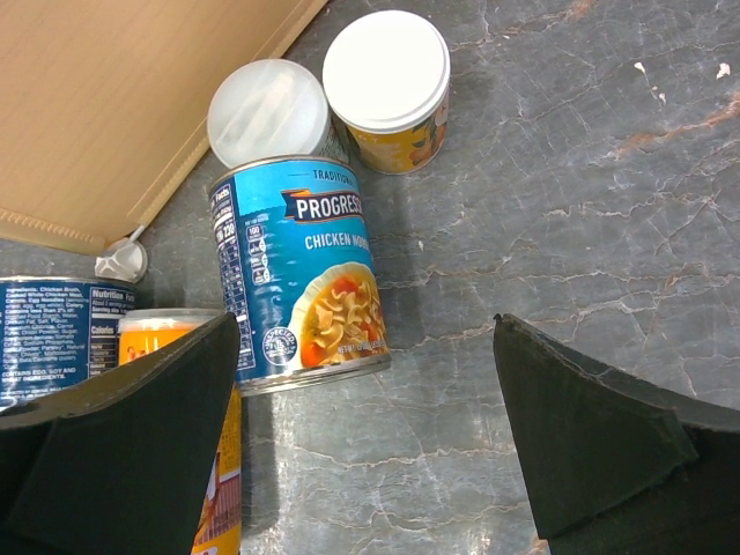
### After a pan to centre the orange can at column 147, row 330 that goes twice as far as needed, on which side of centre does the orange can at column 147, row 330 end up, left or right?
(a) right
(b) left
(a) right

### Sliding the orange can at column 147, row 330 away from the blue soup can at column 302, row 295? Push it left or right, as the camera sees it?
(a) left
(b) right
(a) left

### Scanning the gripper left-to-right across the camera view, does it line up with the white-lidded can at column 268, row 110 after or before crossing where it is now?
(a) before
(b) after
(a) before

